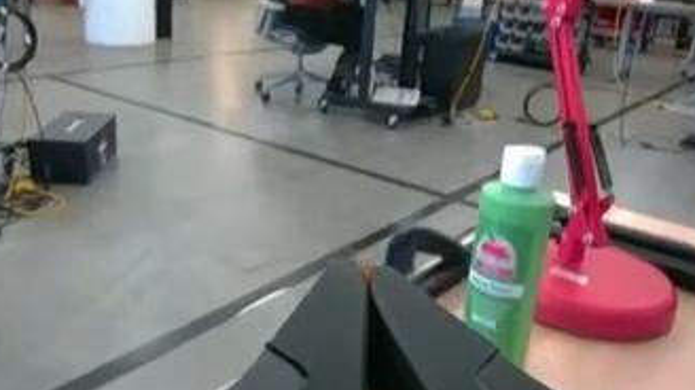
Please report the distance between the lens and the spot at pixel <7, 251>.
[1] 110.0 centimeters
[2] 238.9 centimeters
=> 2
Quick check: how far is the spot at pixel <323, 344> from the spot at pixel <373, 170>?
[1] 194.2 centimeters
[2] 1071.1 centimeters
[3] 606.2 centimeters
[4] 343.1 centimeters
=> 4
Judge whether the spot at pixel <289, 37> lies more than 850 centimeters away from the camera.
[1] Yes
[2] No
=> 2
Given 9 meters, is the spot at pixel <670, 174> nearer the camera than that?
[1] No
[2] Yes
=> 2
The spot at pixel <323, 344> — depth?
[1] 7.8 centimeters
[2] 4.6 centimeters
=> 1
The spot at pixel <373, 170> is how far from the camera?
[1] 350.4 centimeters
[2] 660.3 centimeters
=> 1
